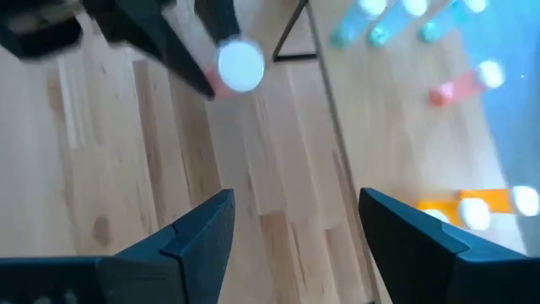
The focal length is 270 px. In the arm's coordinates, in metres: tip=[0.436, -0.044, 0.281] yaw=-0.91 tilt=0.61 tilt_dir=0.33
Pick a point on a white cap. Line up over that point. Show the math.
White cap: pixel (240, 58)
Going straight down, the gripper lands at: (237, 208)
Offset right in the image ≈ -0.024 m
Offset up in the image ≈ 0.073 m
Image right, in the arm's axes = (cos(yaw), sin(yaw)) = (cos(-0.91), sin(-0.91)) = (0.614, -0.790)
Image up, in the arm's axes = (-sin(yaw), cos(yaw)) = (0.790, 0.614)
Move = offset right · image right + offset up · image up = -0.024 · (0.614, -0.790) + 0.073 · (0.790, 0.614) = (0.043, 0.064) m
Target = tip + move = (0.436, -0.044) + (0.043, 0.064) = (0.479, 0.020) m
Length of the move = √(0.043² + 0.064²) = 0.077 m
Lined up already (within 0.02 m)? 0.077 ≥ 0.02, so no
